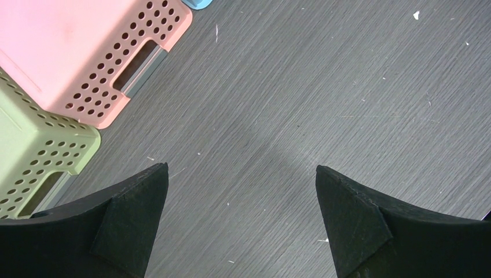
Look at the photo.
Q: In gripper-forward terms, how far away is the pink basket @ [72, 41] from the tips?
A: Approx. 17.0 centimeters.
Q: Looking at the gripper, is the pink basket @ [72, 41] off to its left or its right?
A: Left.
